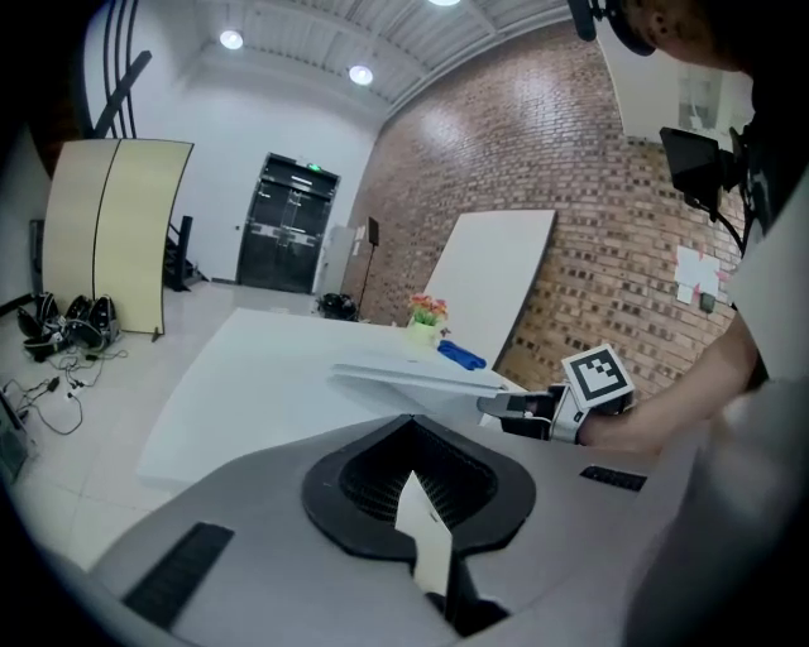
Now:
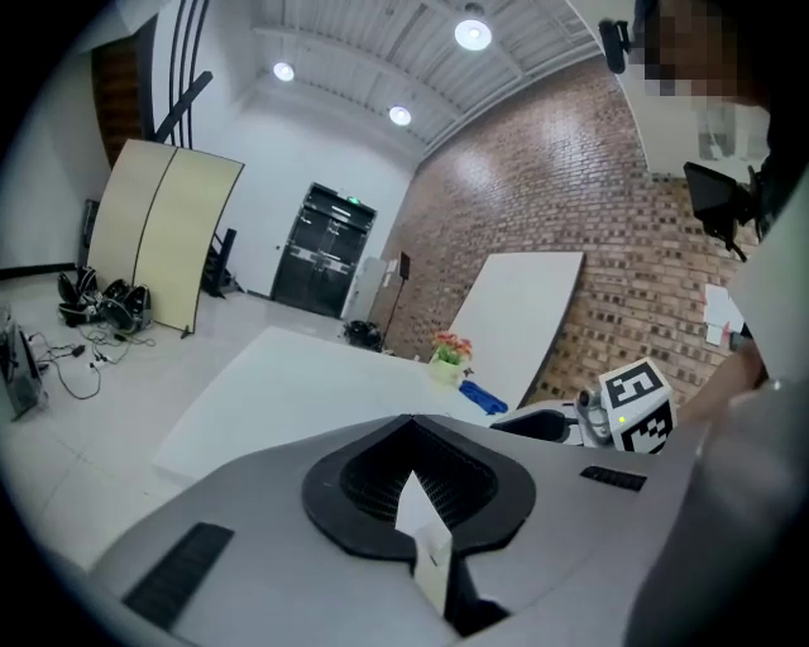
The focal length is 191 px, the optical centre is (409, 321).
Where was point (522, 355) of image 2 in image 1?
[497, 313]
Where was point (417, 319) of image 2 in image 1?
[391, 285]
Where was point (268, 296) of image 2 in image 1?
[234, 280]
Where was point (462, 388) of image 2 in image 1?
[440, 348]
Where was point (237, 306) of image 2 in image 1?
[203, 297]
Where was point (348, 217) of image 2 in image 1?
[309, 186]
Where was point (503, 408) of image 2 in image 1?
[481, 364]
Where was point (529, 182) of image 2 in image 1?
[499, 140]
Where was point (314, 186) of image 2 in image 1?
[270, 157]
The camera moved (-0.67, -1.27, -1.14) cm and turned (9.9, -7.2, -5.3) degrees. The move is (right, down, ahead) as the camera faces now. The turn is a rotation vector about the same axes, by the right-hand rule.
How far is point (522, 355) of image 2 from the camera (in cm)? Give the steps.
Same point in image 1: (497, 313)
Lens distortion: too large to triangulate
Depth ~ 108.9 cm
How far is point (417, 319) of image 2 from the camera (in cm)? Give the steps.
Same point in image 1: (391, 285)
Lens distortion: small
Corrected for the turn = (391, 285) rotated by (-9.9, 7.2, 5.3) degrees = (417, 318)
Shift in y = 318 - 319 = -1 px, too small to triangulate
Depth ~ 271.7 cm
